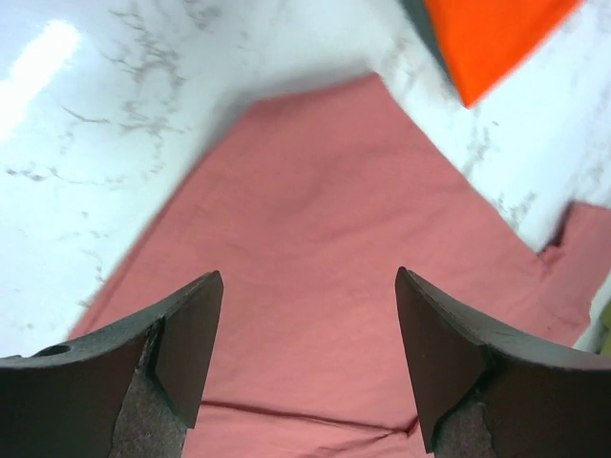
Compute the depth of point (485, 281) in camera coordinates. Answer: 396 mm
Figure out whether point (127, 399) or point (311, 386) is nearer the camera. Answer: point (127, 399)
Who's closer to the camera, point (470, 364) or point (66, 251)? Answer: point (470, 364)
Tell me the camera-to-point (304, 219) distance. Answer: 262 mm
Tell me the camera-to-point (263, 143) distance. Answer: 225 mm
